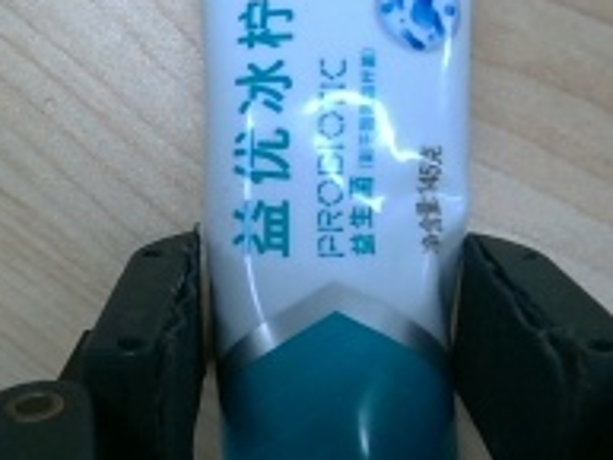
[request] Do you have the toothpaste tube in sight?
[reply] yep
